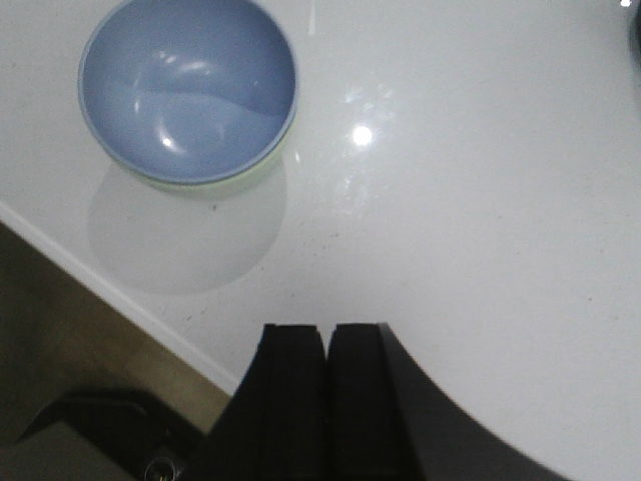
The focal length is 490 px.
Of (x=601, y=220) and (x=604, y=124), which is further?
(x=604, y=124)

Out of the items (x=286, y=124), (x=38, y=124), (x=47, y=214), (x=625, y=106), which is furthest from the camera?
(x=625, y=106)

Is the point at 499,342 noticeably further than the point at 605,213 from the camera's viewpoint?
No

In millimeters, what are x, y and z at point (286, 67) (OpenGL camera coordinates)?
(-20, 107, -329)

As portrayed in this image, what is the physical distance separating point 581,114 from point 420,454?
406 mm

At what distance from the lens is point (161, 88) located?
0.362 meters

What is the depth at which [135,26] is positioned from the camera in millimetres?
331

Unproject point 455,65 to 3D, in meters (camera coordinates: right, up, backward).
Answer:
(0.116, 0.138, -0.418)

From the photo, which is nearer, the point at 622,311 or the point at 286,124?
the point at 286,124

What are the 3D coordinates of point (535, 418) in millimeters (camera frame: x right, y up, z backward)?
(138, -120, -315)

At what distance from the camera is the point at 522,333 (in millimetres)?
335

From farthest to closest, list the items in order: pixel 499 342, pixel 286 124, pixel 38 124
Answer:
pixel 38 124 > pixel 499 342 > pixel 286 124

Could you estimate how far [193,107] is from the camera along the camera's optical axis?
0.368 meters

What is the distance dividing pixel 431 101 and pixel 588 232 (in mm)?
155

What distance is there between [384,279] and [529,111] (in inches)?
7.45

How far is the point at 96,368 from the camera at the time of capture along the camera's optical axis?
0.985m

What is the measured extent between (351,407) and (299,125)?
1.066 feet

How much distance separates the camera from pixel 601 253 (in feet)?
1.178

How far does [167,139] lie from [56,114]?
3.91 inches

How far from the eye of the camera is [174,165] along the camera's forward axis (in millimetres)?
350

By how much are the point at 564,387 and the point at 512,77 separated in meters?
0.247

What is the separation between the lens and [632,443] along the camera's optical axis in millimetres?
311

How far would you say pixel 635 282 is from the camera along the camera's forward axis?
1.153 feet
